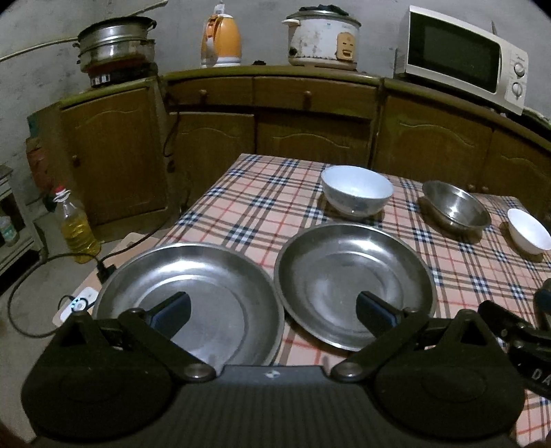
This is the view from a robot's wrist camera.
- Answer this for the image: the surface at (96, 127) closer to the camera than the surface at (192, 352)? (yes/no)
= no
- Answer this for the image: the surface at (385, 90) closer to the camera than the surface at (423, 280)? (yes/no)
= no
- Give me the depth of the surface at (158, 193). (in mm) Just the number.
= 1018
